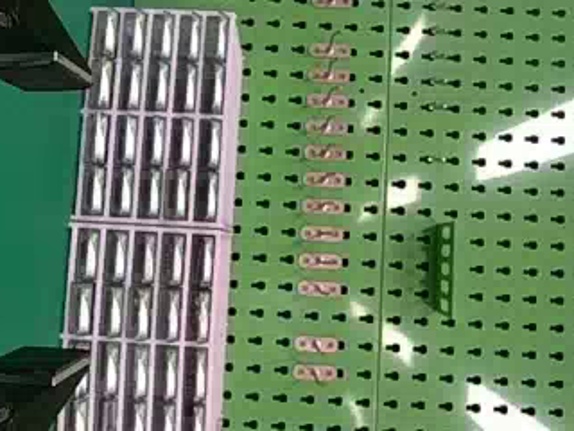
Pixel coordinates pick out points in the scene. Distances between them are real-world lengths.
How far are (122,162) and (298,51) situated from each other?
411 mm

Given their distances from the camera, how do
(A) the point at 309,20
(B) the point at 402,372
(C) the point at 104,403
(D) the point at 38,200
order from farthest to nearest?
1. (A) the point at 309,20
2. (B) the point at 402,372
3. (C) the point at 104,403
4. (D) the point at 38,200

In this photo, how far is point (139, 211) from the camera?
1.824ft

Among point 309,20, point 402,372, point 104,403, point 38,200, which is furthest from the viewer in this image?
point 309,20

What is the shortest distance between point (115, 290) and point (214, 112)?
0.961 feet

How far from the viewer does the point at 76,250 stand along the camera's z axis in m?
0.541

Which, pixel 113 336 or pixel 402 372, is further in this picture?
pixel 402 372

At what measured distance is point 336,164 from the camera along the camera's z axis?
0.721 meters

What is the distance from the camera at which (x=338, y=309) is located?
0.700m

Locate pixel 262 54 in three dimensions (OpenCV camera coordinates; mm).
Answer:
(-47, -304, 734)

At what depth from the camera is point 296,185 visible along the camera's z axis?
71.6 cm

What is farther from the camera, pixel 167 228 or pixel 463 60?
pixel 463 60

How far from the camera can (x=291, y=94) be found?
0.729 m

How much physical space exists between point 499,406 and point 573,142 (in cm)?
50.6

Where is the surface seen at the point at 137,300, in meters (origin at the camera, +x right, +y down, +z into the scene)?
(-0.215, 0.122, 0.545)

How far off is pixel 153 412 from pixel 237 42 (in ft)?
1.905

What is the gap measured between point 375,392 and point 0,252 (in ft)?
2.013

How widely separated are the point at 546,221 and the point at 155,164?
694 mm

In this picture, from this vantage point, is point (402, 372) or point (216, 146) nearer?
point (216, 146)

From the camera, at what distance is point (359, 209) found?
716mm

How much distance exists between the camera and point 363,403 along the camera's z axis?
71.5cm

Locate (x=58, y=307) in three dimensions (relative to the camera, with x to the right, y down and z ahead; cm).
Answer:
(-31.7, 12.8, 52.0)

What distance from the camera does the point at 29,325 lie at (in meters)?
0.458
